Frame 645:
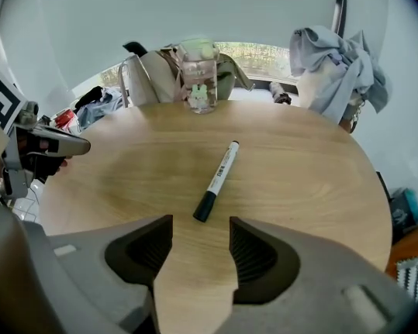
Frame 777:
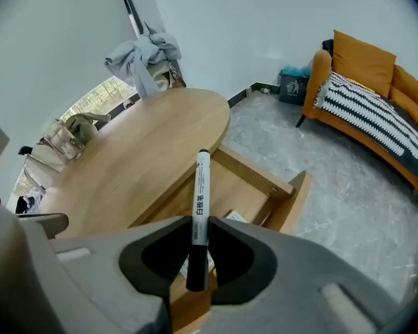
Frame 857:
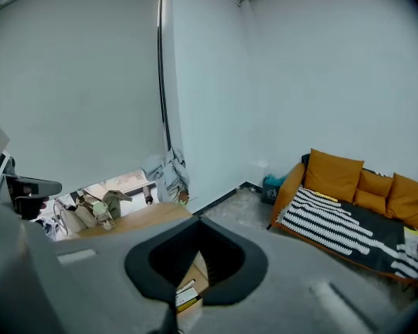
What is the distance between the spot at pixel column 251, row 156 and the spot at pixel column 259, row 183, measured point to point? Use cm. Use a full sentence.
Measured in 3D, the distance from the spot at pixel column 251, row 156 to the spot at pixel column 259, row 183 is 38.2 cm.
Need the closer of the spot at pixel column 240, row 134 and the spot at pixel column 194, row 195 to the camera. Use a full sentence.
Of the spot at pixel column 240, row 134 and the spot at pixel column 194, row 195, the one in front from the camera's view is the spot at pixel column 194, row 195.
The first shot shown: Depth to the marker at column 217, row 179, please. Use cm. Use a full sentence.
Along the camera's viewing axis, the marker at column 217, row 179 is 16.1 cm out.
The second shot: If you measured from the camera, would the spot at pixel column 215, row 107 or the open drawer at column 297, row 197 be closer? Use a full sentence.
Comparing the spot at pixel column 215, row 107 with the open drawer at column 297, row 197, the nearer to the camera is the open drawer at column 297, row 197.
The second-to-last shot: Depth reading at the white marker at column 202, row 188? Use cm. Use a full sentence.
From the lens, the white marker at column 202, row 188 is about 12.1 cm away.
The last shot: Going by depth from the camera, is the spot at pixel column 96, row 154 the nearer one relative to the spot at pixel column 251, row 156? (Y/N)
Y
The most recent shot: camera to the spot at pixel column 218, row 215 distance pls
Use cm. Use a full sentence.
The z-distance from the camera to the spot at pixel column 218, row 215 is 124.7 cm.
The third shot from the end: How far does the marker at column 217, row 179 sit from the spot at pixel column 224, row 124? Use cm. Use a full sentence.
The straight-line distance between the spot at pixel column 224, row 124 and the marker at column 217, row 179 is 15.3 cm.
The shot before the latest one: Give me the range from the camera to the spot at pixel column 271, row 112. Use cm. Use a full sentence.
The camera sees the spot at pixel column 271, row 112 at a depth of 88.6 cm.
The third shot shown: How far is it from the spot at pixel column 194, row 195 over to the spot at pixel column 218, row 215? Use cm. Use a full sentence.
Between the spot at pixel column 194, row 195 and the spot at pixel column 218, row 215, the distance is 38.8 cm.
